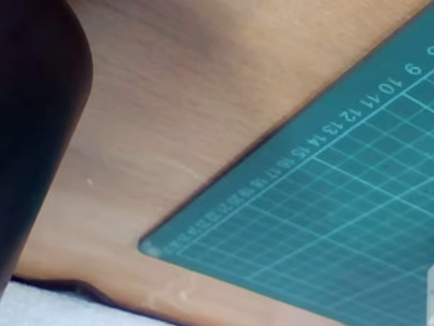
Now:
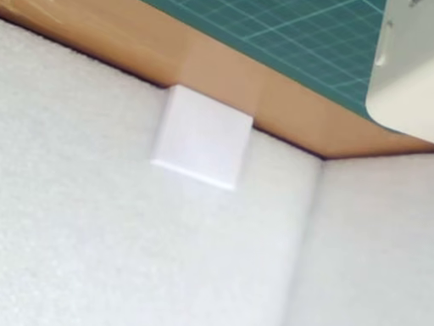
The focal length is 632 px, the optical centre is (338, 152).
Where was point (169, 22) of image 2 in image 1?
[271, 303]
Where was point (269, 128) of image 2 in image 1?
out of view
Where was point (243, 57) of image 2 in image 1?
[325, 319]
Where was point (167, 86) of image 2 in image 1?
out of view
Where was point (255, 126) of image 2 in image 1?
out of view
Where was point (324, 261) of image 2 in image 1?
out of view
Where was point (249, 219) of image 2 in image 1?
out of view
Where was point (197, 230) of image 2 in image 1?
out of view
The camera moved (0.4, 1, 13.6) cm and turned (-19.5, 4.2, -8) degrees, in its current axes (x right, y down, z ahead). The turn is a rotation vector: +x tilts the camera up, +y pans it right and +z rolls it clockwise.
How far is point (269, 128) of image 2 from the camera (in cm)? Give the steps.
Match in image 1: out of view, so can't triangulate
Estimated depth ~ 54.1 cm
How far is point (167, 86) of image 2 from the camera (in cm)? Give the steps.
Match in image 1: out of view, so can't triangulate
Estimated depth ~ 48.7 cm
